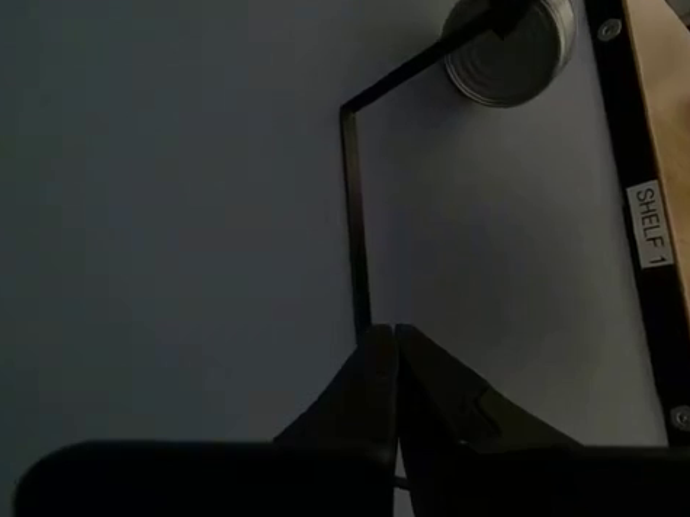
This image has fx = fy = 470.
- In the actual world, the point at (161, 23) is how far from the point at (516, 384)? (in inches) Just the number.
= 11.8
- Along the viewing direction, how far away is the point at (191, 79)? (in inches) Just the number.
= 8.4
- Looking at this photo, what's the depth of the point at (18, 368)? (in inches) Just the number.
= 6.0
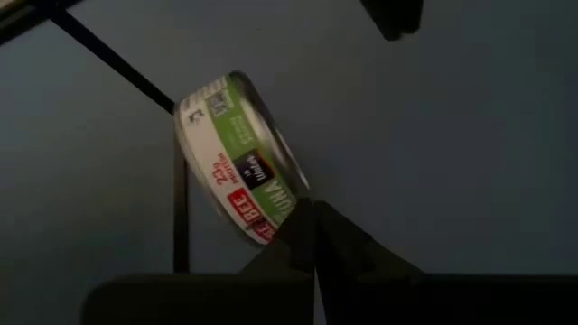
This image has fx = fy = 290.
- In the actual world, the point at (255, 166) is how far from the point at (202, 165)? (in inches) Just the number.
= 0.8
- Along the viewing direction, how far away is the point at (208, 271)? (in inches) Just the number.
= 7.2
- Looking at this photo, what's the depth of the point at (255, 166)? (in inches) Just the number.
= 4.6
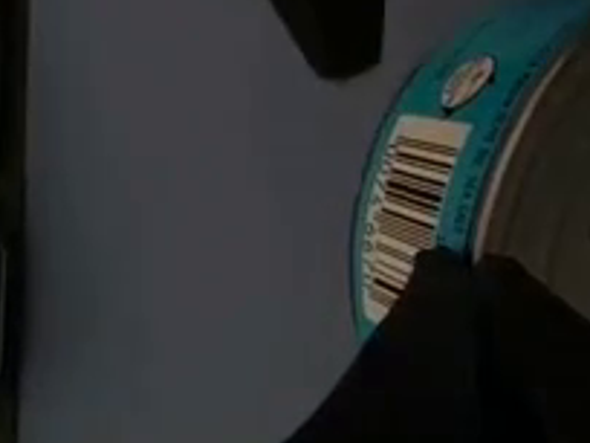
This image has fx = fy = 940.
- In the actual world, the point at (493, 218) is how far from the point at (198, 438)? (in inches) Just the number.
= 6.3
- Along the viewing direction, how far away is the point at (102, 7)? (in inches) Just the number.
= 10.8
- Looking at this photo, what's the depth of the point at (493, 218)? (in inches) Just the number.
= 4.2
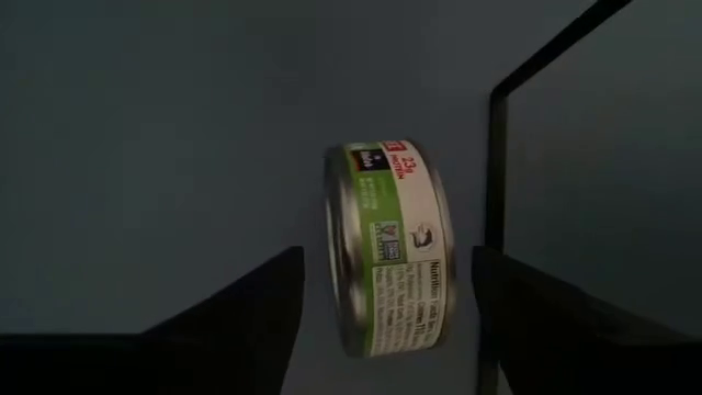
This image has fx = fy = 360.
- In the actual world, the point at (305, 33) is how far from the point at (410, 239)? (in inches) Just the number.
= 6.0
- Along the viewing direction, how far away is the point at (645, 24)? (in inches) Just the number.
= 9.7
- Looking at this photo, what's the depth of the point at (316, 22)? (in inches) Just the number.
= 8.2
